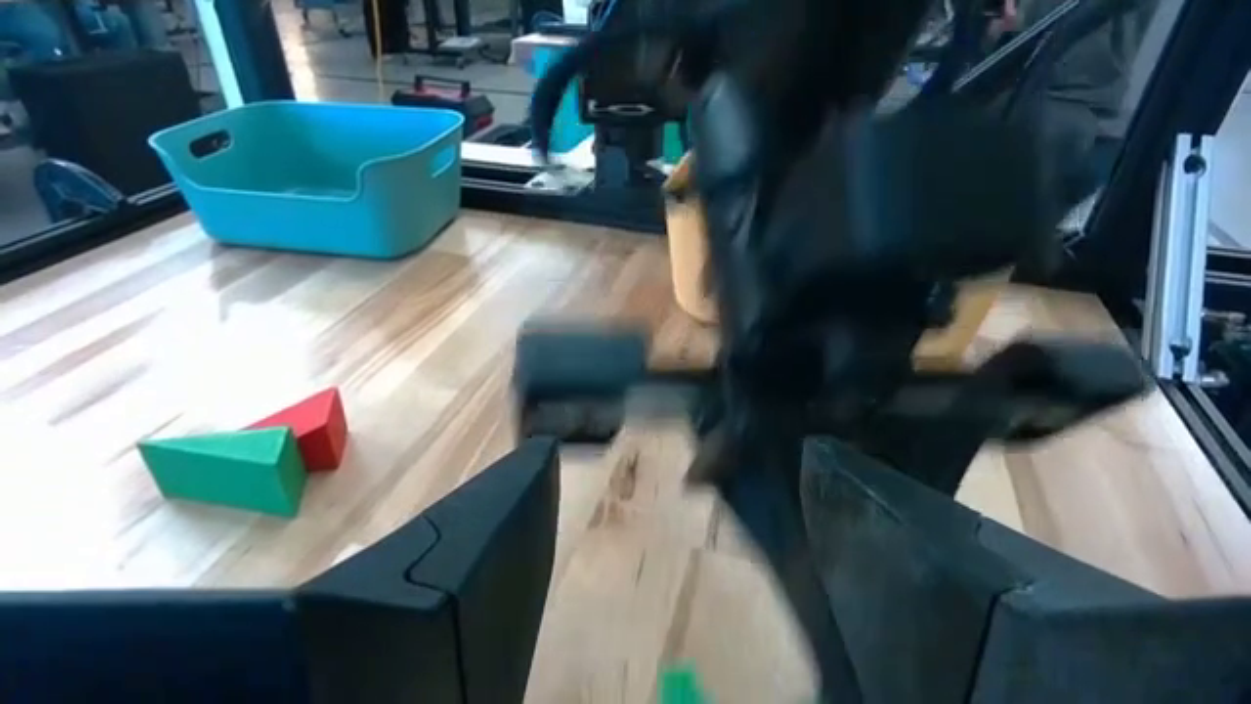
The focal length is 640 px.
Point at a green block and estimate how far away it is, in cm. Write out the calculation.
Location: (237, 470)
Opposite edges: (157, 481), (303, 470)
Size in pixels = √((303 - 157)² + (481 - 470)²) = 146 px
Actual size ≈ 6.1 cm
Distance = focal length · actual size / size in pixels = 640 · 6.1 / 146 = 26.7 cm
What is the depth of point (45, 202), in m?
0.519
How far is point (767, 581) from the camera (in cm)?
24.2
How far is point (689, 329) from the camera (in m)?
0.396
